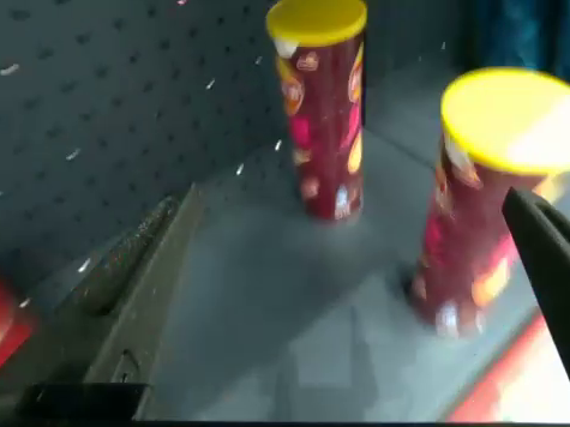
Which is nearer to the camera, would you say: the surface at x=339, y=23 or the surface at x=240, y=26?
the surface at x=339, y=23
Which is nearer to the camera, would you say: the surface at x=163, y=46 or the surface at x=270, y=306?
the surface at x=163, y=46
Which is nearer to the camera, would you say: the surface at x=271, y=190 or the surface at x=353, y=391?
the surface at x=353, y=391
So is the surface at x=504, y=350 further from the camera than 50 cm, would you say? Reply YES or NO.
NO
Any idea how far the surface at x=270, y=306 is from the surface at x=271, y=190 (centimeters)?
14.3 cm
